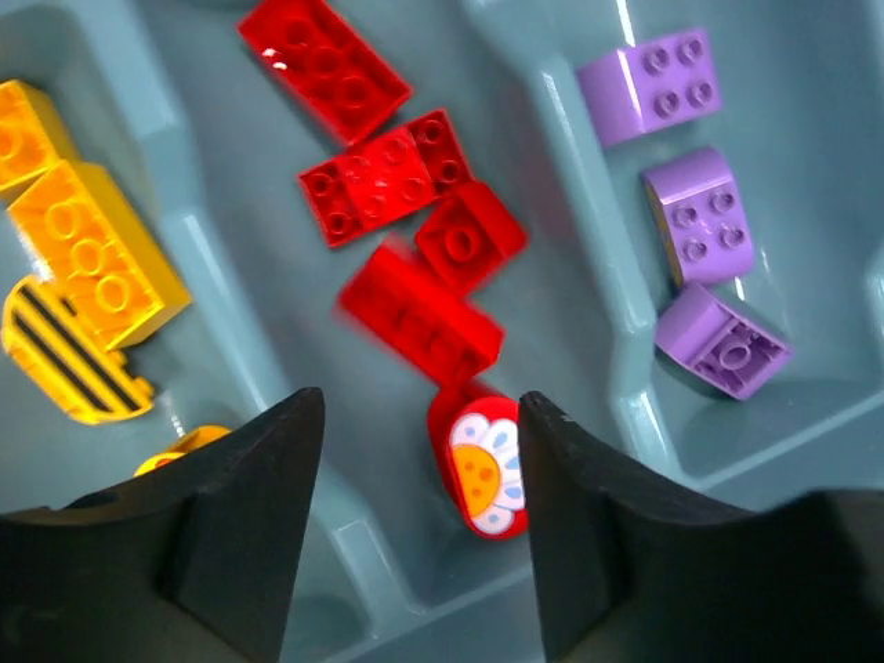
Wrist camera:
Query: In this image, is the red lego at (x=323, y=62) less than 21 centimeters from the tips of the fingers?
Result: yes
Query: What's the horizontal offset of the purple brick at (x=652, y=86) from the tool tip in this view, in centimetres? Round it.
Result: right: 9 centimeters
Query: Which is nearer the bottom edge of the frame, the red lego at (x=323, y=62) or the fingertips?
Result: the fingertips
